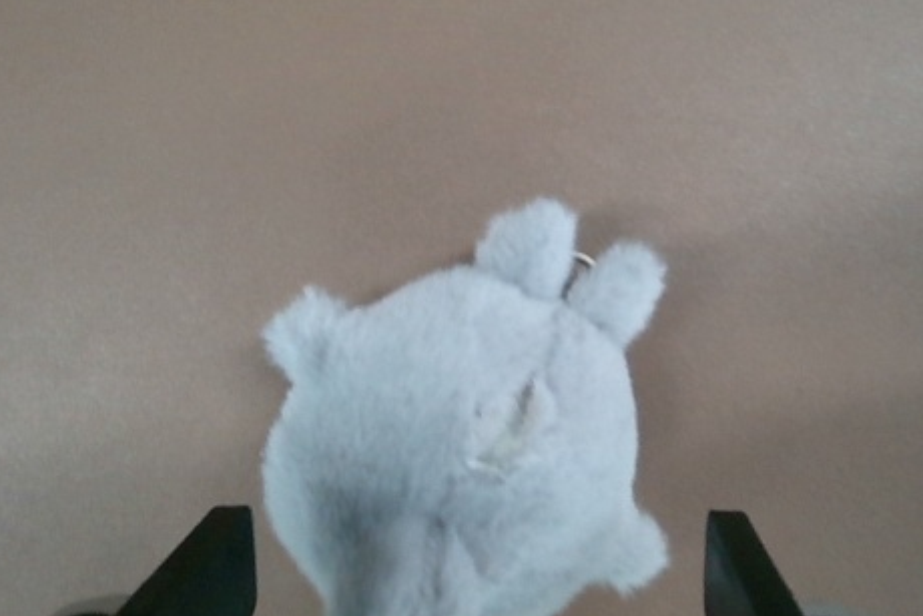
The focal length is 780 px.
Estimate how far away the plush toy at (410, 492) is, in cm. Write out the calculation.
Real span ≈ 8.3 cm
Endpoints: (281, 541), (632, 408)
Span in pixels = √((632 - 281)² + (541 - 408)²) = 375 px
Depth = focal length · real span / span in pixels = 780 · 8.3 / 375 = 17.3 cm
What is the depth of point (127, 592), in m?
0.221
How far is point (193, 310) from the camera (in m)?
0.227
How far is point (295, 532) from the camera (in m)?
0.166
